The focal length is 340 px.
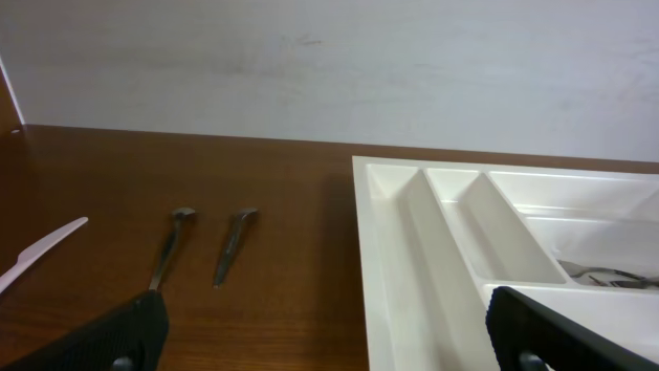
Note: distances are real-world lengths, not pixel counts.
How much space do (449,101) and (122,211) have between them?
52.8 centimetres

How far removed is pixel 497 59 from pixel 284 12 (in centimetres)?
35.4

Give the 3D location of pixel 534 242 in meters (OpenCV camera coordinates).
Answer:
(0.201, 0.056, 0.329)

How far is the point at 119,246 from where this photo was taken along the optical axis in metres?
0.357

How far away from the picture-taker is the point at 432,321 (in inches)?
12.19

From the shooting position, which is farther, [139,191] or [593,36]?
[593,36]

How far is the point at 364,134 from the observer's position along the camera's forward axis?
62.3 centimetres

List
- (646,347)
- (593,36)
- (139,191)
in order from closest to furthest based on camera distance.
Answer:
(646,347), (139,191), (593,36)

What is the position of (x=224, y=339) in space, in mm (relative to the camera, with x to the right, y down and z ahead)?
(-85, 124, 273)

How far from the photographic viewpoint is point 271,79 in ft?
1.887

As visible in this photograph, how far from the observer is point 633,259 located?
379mm

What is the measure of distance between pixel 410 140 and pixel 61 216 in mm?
532

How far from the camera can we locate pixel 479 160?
60.4 cm

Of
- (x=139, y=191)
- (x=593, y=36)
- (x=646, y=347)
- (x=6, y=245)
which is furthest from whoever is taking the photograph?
(x=593, y=36)

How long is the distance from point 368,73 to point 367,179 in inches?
9.46

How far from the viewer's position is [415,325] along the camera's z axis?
1.002ft

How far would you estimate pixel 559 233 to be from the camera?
0.375 m

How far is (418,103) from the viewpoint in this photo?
1.951 feet

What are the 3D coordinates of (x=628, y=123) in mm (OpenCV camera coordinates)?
(541, -113, 608)

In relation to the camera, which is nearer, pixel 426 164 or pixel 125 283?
pixel 125 283

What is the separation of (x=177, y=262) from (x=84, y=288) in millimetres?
80

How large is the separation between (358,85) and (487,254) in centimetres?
34.2
